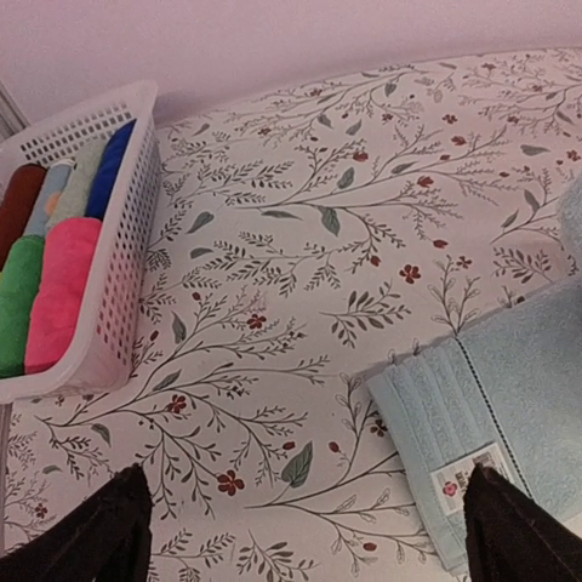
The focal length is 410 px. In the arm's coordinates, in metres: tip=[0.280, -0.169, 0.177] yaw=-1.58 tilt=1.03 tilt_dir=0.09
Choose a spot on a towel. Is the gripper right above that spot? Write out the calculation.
Towel: at (537, 393)
Spot straight below the gripper: (351, 512)
Error right in the picture ≈ 0.133 m
Error up in the picture ≈ 0.066 m
Picture right, in the arm's axes = (cos(yaw), sin(yaw)) = (cos(-1.58), sin(-1.58)) = (-0.009, -1.000)
Picture up, in the arm's axes = (-sin(yaw), cos(yaw)) = (1.000, -0.009)
Move = error right × picture right + error up × picture up = 0.133 × (-0.009, -1.000) + 0.066 × (1.000, -0.009) = (0.065, -0.134) m
Target = tip + move = (0.280, -0.169) + (0.065, -0.134) = (0.345, -0.303) m
Distance to move = √(0.065² + (-0.134)²) = 0.149 m
Lined up (within 0.02 m)? 0.149 ≥ 0.02, so no
